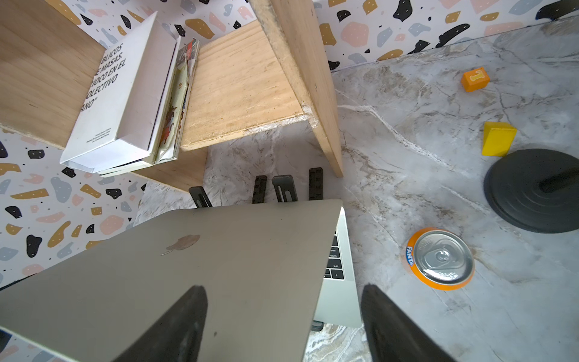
The left/right gap between the gripper fingers and the yellow block at (499, 133) measures 329 mm right.
The side of the gripper that the orange can is on is the right.
For the fingertips to be even with the orange can, the arm must advance 106 mm.
Looking down the gripper's axis, the fingertips are behind the yellow block at (499, 133) by 250 mm.
